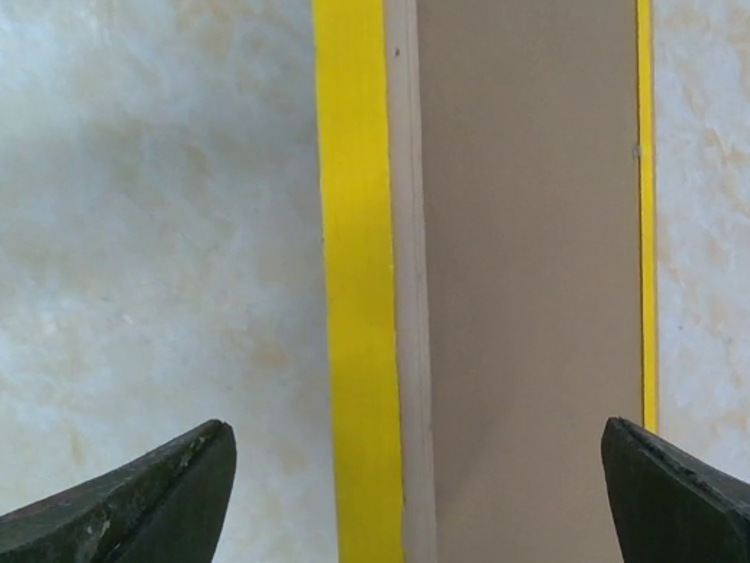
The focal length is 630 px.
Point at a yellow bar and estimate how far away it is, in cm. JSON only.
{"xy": [351, 80], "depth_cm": 12.1}
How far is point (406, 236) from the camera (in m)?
0.13
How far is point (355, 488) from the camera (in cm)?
12.9
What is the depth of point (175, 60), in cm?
34.0
